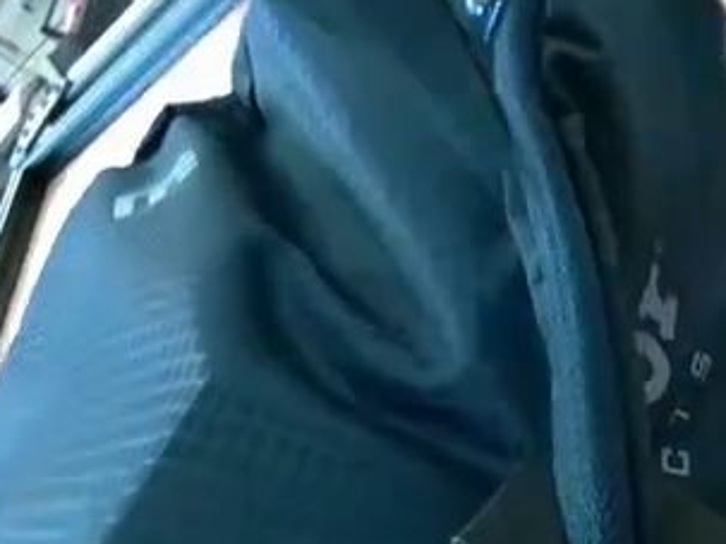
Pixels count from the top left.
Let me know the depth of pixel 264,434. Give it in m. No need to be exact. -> about 0.14m
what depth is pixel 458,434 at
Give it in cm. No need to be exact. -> about 12cm
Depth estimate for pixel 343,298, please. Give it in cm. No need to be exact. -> about 14cm
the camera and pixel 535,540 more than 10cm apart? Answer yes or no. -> no
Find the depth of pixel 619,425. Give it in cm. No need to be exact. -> about 8cm
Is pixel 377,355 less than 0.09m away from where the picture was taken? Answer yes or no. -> no
